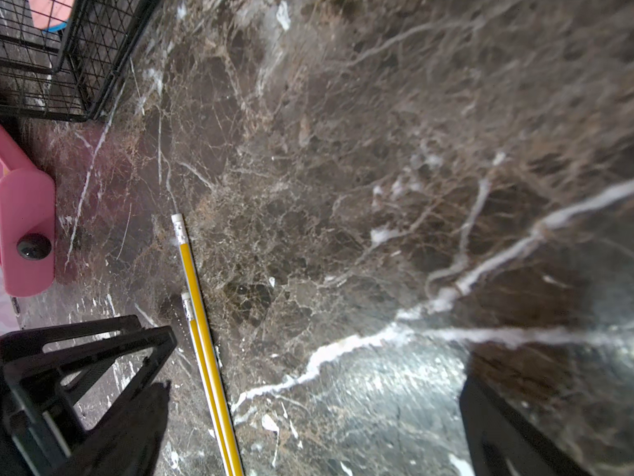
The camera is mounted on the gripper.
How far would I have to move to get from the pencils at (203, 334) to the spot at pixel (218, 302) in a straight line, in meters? That's roughly 0.025 m.
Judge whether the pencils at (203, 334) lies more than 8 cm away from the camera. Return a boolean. True
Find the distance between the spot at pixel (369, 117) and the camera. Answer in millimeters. Somewhere near 114 mm.
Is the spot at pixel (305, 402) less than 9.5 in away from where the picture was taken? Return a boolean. True
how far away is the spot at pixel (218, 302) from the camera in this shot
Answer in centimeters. Its depth is about 18.3 cm.
